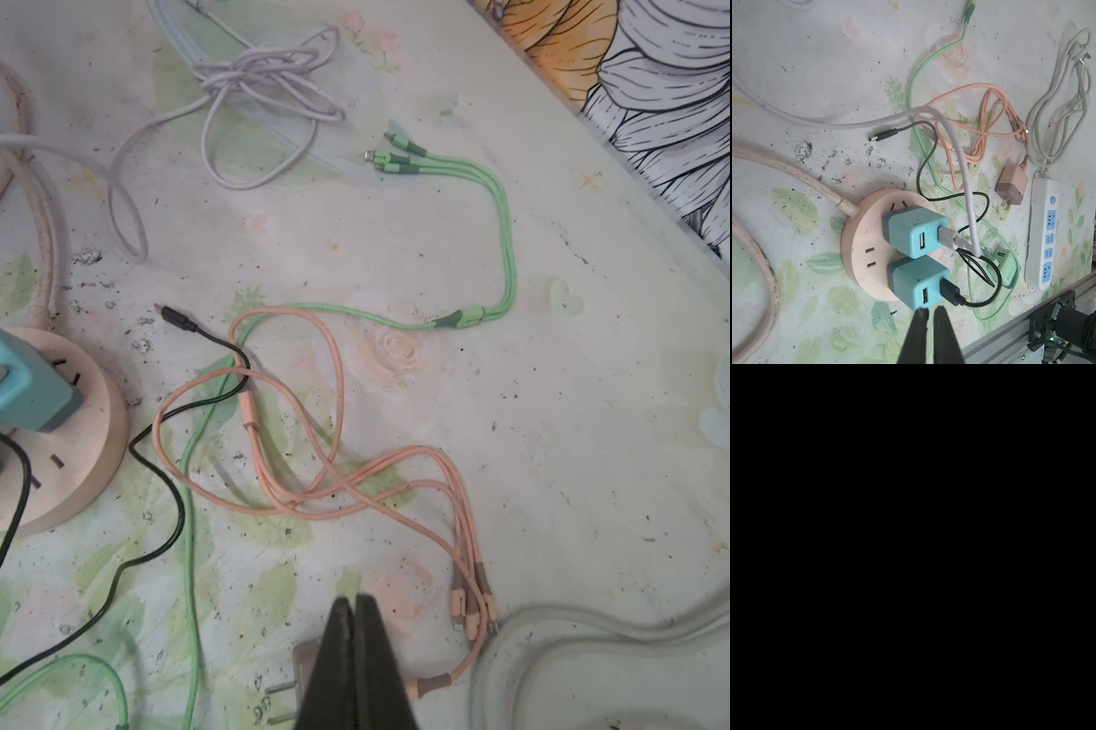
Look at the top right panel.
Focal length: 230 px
Measured end to end, the white power strip at pixel x=1044, y=236 is approximately 7.3 in.
The image puts the round pink socket at pixel x=860, y=249 at a depth of 7.7 in.
The distance between the camera and the white power strip at pixel x=1044, y=236 comes out to 15.8 in.
